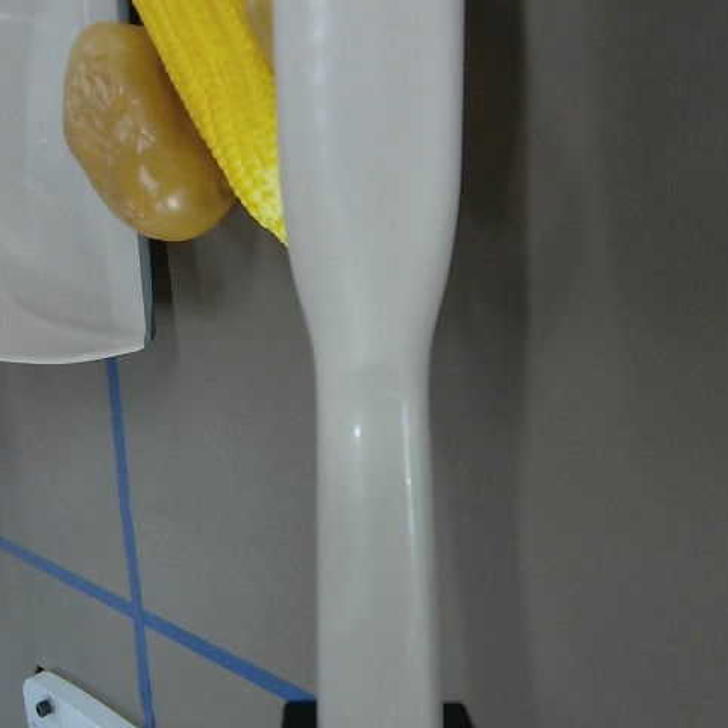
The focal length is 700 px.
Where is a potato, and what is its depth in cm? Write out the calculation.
Location: (138, 135)
Edge pixels: (79, 36), (187, 238)
Size in the image = √((187 − 79)² + (238 − 36)²) = 229 px
Real size ≈ 8.4 cm
Distance = focal length × real size ÷ size in the image = 700 × 8.4 ÷ 229 = 25.7 cm
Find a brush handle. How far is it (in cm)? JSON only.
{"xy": [366, 304], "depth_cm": 14.1}
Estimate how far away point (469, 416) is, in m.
0.235
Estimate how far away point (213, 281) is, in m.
0.307
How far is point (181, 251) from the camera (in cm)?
31.9
